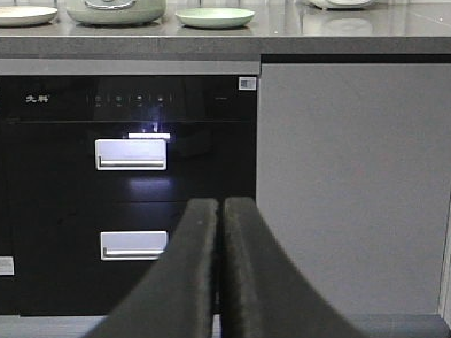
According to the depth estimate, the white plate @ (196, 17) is 132 centimeters from the camera.
